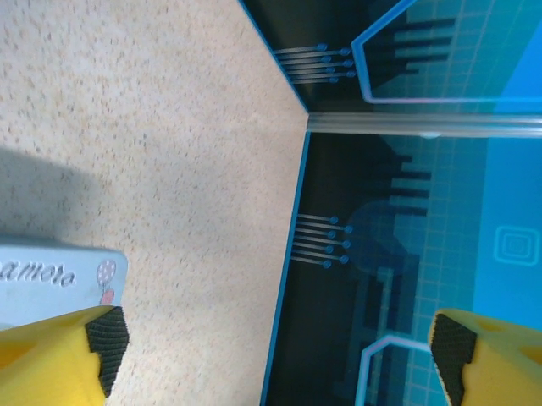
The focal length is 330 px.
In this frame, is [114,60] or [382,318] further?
[382,318]

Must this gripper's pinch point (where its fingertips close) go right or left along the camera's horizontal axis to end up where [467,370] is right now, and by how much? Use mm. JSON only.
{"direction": "right", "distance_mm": 44}

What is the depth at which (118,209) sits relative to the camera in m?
0.32

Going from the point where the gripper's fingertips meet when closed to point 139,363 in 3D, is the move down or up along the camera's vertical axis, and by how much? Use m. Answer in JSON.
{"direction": "down", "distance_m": 0.150}

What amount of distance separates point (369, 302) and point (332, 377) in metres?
0.19

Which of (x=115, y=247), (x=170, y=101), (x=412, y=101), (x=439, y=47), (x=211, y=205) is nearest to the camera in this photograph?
(x=115, y=247)

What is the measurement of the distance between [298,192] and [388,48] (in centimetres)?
39.4

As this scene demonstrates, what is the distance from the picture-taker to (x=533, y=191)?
2.233 ft

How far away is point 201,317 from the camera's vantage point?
18.95 inches

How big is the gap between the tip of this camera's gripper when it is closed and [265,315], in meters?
0.66

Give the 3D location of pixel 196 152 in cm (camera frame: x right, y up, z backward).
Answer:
(-9.7, 6.5, -43.1)

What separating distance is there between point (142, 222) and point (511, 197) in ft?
2.41

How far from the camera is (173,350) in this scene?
0.43m

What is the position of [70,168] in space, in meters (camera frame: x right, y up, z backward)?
(-0.168, 0.028, -0.274)

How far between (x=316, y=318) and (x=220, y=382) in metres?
0.31

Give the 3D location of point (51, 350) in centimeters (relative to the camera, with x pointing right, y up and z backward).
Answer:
(-4.4, -3.0, -6.5)

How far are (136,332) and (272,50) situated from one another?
0.53 m

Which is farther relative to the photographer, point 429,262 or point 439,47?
point 429,262

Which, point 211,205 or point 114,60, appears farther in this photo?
point 211,205

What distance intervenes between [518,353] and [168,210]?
14.51 inches

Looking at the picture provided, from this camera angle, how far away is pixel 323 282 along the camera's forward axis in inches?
31.72

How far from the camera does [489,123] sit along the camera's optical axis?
2.364 feet

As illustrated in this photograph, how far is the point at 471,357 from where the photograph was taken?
74 millimetres

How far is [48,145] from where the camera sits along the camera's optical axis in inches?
10.06

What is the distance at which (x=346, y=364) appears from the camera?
2.460ft

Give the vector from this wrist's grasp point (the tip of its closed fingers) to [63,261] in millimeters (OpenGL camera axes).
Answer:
(-126, -2, -104)

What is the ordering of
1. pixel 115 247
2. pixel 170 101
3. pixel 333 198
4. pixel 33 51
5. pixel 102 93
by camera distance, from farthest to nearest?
pixel 333 198 > pixel 170 101 > pixel 115 247 > pixel 102 93 > pixel 33 51
